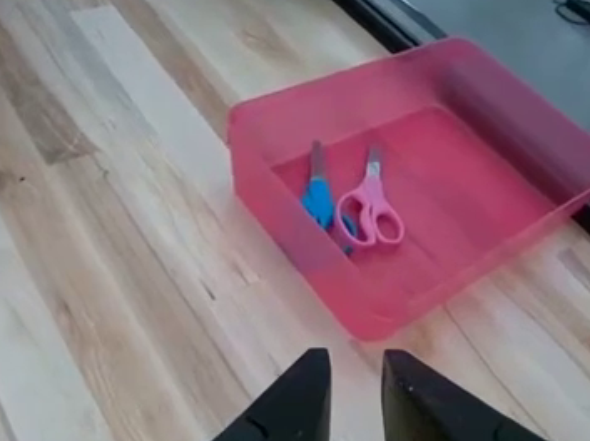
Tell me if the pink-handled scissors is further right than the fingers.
Yep

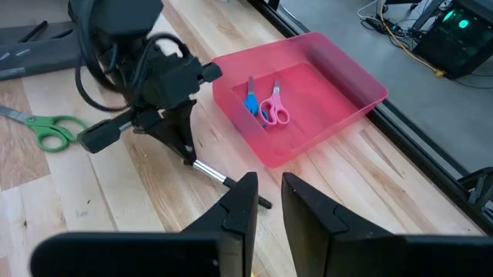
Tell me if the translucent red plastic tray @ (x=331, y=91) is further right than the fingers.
Yep

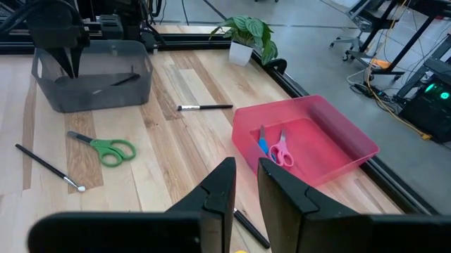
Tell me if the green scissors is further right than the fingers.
Nope

